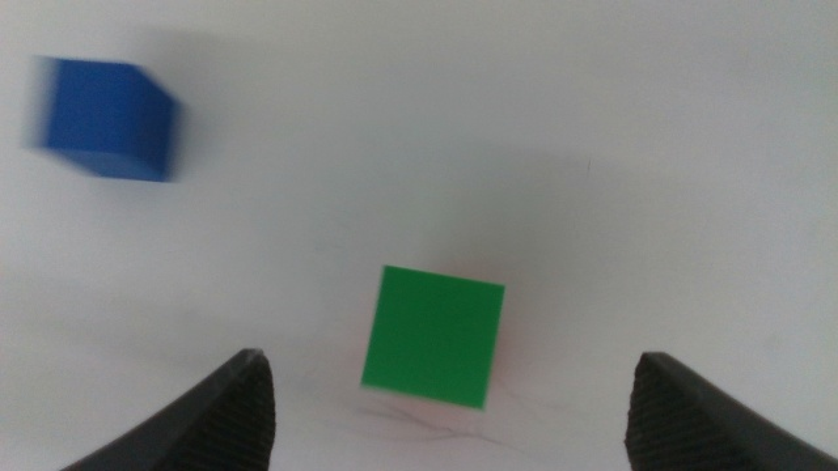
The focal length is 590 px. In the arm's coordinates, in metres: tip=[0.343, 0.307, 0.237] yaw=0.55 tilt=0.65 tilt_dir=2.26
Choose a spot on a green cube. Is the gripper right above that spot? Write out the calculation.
Green cube: pixel (432, 336)
Spot straight below the gripper: (467, 401)
Error right in the image ≈ -0.013 m
Error up in the image ≈ 0.024 m
Image right, in the arm's axes = (cos(yaw), sin(yaw)) = (cos(0.55), sin(0.55)) = (0.853, 0.523)
Image up, in the arm's axes = (-sin(yaw), cos(yaw)) = (-0.523, 0.853)
Move = error right * image right + error up * image up = -0.013 * (0.853, 0.523) + 0.024 * (-0.523, 0.853) = (-0.024, 0.014) m
Target = tip + move = (0.343, 0.307) + (-0.024, 0.014) = (0.319, 0.321) m
Distance to move = sqrt((-0.024)^2 + 0.014^2) = 0.028 m
Lined up (within 0.02 m)? 0.028 >= 0.02, so no
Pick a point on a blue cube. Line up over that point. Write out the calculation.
Blue cube: pixel (108, 121)
Spot straight below the gripper: (467, 401)
Error right in the image ≈ -0.190 m
Error up in the image ≈ 0.142 m
Image right, in the arm's axes = (cos(yaw), sin(yaw)) = (cos(0.55), sin(0.55)) = (0.853, 0.523)
Image up, in the arm's axes = (-sin(yaw), cos(yaw)) = (-0.523, 0.853)
Move = error right * image right + error up * image up = -0.190 * (0.853, 0.523) + 0.142 * (-0.523, 0.853) = (-0.236, 0.022) m
Target = tip + move = (0.343, 0.307) + (-0.236, 0.022) = (0.107, 0.329) m
Distance to move = sqrt((-0.236)^2 + 0.022^2) = 0.237 m
Lined up before the move (within 0.02 m)? 0.237 >= 0.02, so no
